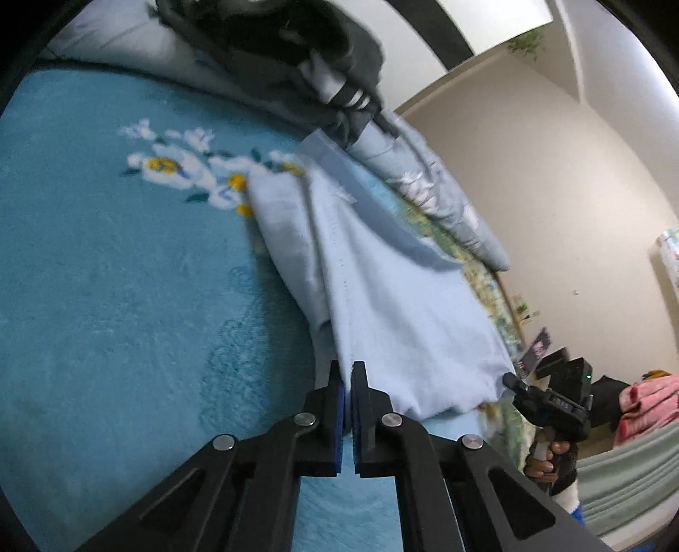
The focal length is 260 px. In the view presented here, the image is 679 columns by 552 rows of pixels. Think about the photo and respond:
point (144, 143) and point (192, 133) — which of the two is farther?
point (192, 133)

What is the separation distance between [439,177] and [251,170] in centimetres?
54.8

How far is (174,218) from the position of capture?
0.128m

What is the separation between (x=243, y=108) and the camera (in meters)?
0.226

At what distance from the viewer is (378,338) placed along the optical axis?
0.184 m

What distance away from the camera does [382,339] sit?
0.612ft

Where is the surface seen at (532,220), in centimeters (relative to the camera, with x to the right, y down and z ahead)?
(163.2, -67.1, 173.7)

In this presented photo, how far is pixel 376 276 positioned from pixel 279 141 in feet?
0.619

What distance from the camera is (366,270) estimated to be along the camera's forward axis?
20.6cm

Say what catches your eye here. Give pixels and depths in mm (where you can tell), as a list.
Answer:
- dark garment (276, 51)
- pale blue garment (382, 289): 204 mm
- teal blanket (106, 276)

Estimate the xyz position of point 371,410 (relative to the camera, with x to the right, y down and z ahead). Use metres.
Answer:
(0.010, 0.040, 0.086)

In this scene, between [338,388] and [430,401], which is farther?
[430,401]

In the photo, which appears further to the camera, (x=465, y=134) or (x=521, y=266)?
(x=465, y=134)

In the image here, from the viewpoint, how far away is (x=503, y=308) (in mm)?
787

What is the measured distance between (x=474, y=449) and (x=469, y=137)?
298.7 centimetres

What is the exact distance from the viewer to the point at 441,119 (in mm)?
2338

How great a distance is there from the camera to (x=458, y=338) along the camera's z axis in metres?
0.267

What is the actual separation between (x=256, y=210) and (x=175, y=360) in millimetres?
117
